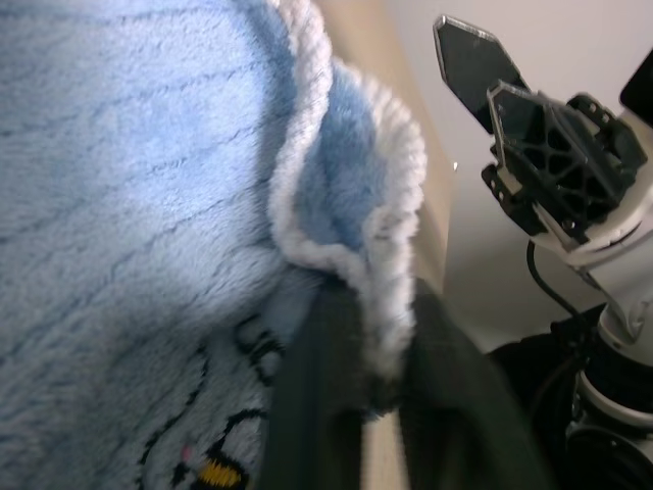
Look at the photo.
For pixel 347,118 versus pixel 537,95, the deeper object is pixel 537,95.
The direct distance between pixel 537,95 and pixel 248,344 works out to 13.2 cm.
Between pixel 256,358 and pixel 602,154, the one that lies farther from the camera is pixel 602,154.
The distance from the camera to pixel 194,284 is 8.1 cm.
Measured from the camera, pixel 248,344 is 8.8 cm away.
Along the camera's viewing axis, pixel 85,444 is 6.7 cm out.
